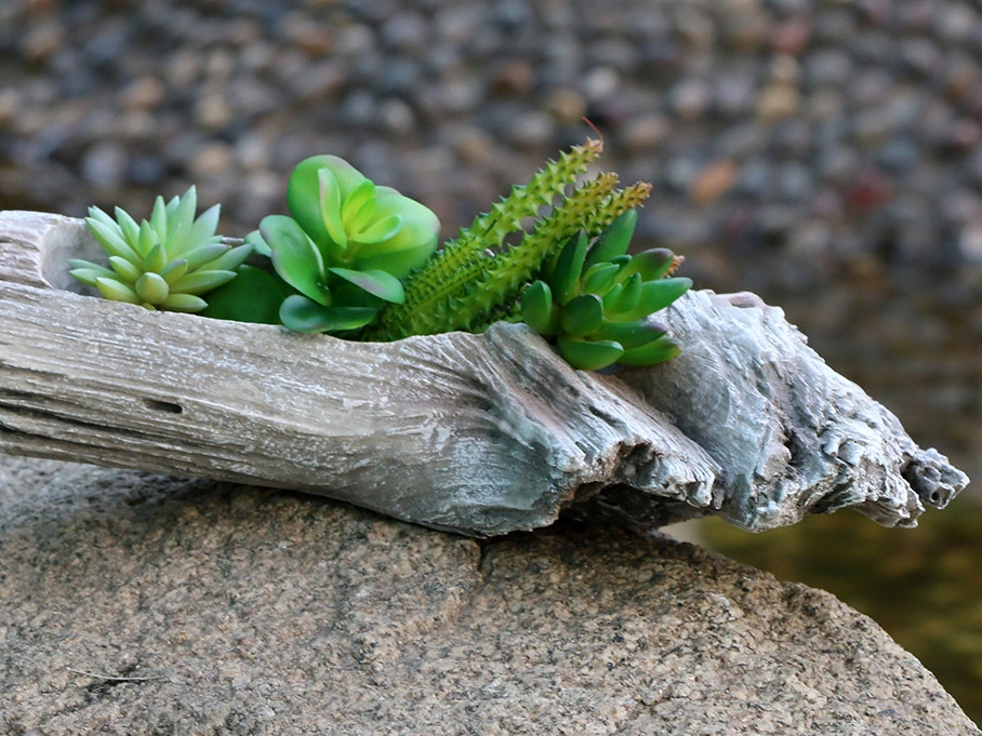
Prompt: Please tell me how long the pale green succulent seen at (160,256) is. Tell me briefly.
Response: Roughly 64 millimetres.

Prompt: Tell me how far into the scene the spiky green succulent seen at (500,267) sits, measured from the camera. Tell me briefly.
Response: Looks like 721 millimetres.

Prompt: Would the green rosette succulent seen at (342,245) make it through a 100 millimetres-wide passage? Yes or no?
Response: Yes

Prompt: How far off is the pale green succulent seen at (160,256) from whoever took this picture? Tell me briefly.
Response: It's 721 millimetres away.

